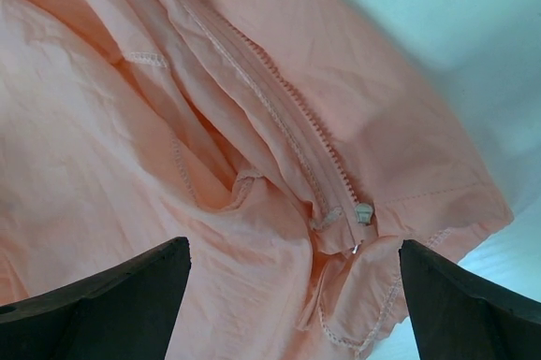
which way should the gripper go, right or left, to give the silver zipper slider located at (365, 210) more room?

left

Looking across the image horizontally, which side of the gripper fingers is the cloth located at (236, 115) on?

left

